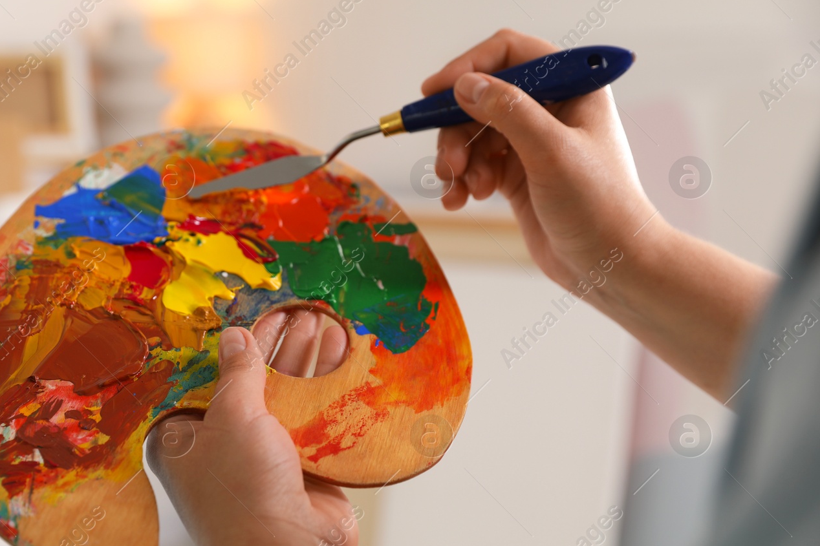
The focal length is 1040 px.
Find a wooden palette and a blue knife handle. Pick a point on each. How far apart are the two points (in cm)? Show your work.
Wooden palette: pixel (156, 329), depth ≈ 51.7 cm
Blue knife handle: pixel (533, 81), depth ≈ 54.4 cm
Gap across the image ≈ 23.3 cm
Depth gap = 54.4 − 51.7 = 2.7 cm
Total distance = √(gap across the image² + depth gap²) = √(23.3² + 2.7²) = 23.5 cm
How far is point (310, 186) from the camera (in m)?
0.563
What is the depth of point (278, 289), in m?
0.537
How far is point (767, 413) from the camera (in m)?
0.270
